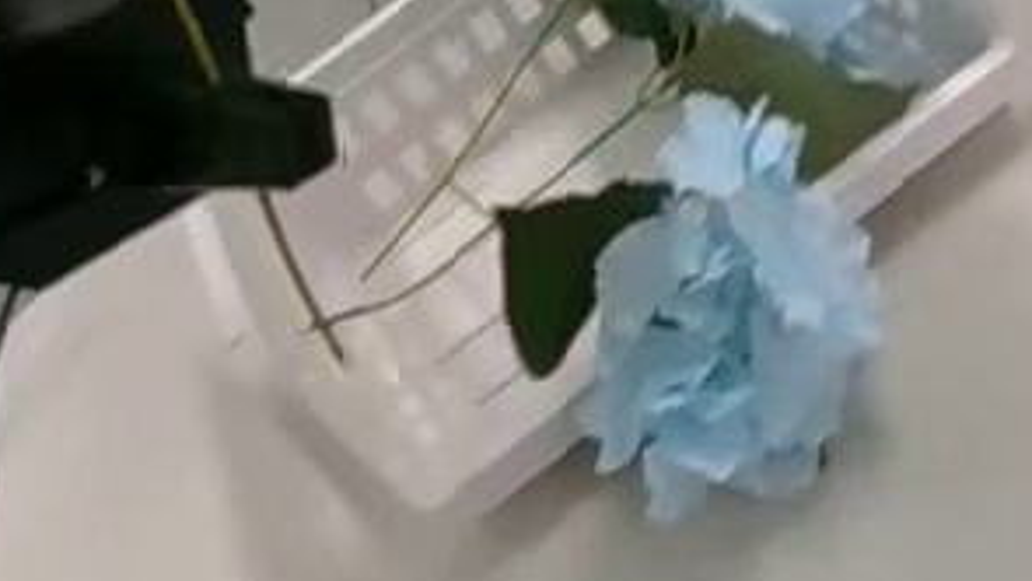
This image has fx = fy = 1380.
[request] With the least rotation, the arm should get the blue flower at [743, 323] off the edge of the image. Should the camera yaw right or left?
[reply] left
[request] For a person standing where the camera is and facing the same way, which hand, right or left, is farther from the blue flower at [743, 323]?
[reply] left
